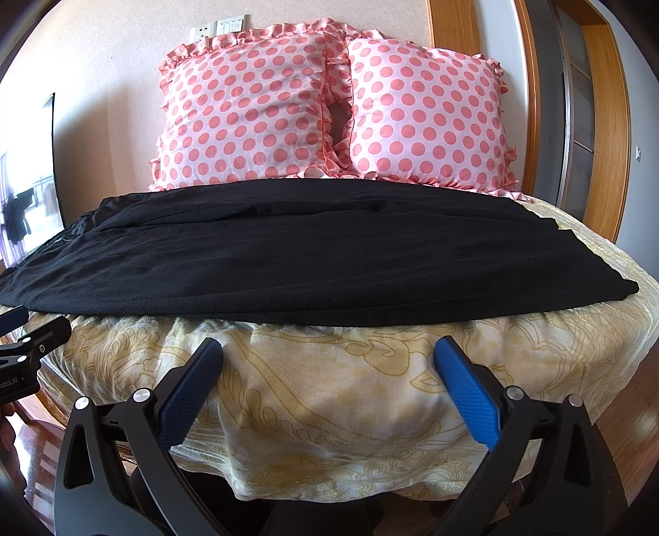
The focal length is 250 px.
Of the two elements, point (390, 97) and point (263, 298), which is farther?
point (390, 97)

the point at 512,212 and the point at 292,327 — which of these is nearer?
the point at 292,327

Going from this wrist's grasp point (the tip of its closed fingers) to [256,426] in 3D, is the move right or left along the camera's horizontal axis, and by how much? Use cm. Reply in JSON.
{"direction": "left", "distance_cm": 3.2}

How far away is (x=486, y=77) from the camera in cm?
39.2

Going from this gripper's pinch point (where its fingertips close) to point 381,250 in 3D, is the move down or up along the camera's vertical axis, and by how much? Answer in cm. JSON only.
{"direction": "up", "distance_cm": 5.1}

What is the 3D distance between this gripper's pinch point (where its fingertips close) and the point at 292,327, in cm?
2.1

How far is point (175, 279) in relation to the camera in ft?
0.543

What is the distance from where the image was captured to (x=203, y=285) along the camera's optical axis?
0.157m

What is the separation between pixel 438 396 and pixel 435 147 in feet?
1.628

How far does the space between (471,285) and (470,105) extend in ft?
1.673

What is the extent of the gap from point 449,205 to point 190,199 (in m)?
0.367

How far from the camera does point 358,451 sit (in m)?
0.096

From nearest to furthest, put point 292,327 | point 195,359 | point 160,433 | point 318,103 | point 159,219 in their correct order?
point 160,433, point 195,359, point 292,327, point 159,219, point 318,103

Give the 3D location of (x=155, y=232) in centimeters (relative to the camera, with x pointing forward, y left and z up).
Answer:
(26.3, 21.8, 4.4)

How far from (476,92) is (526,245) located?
1.430ft

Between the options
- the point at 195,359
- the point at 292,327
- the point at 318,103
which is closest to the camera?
the point at 195,359

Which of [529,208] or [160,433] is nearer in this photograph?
[160,433]

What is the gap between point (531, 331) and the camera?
113 mm

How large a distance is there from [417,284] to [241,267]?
0.401 ft

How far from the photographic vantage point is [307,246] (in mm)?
208

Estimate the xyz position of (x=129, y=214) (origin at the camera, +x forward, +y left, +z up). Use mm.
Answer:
(298, 309, 83)

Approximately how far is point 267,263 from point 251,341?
7.7 cm

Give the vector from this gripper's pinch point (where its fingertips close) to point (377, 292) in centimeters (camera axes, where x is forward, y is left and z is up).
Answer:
(0.6, -2.5, 2.3)

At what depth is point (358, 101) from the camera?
479mm

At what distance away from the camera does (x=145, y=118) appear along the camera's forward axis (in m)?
0.534

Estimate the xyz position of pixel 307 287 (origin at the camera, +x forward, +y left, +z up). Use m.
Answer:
(0.144, 0.012, -0.011)

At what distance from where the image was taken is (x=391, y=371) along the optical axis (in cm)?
10.3
